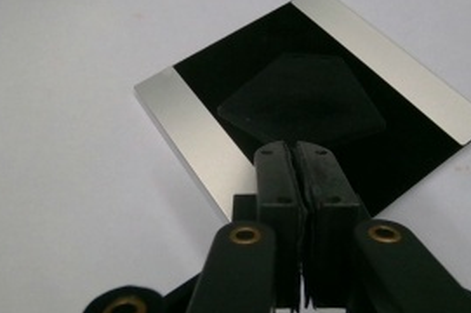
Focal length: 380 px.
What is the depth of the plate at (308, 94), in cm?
23.4
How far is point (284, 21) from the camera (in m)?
0.272
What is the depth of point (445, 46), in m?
0.256
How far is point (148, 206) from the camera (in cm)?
21.0
